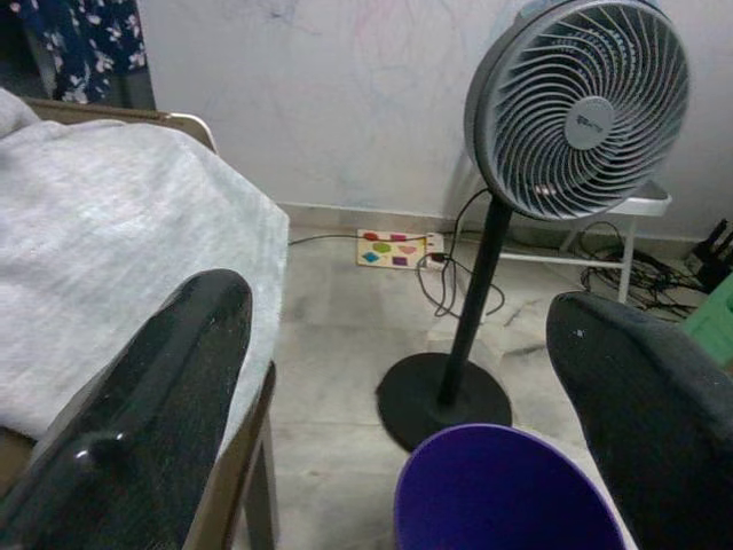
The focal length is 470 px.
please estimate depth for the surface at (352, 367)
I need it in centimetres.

roughly 106.2 cm

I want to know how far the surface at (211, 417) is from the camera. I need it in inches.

roughly 3.1 in

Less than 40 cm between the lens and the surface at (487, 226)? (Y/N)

N

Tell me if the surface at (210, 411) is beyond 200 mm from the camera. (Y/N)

N

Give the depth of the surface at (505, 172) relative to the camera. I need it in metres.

roughly 0.567 m

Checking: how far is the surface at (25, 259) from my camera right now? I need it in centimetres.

roughly 16.4 cm

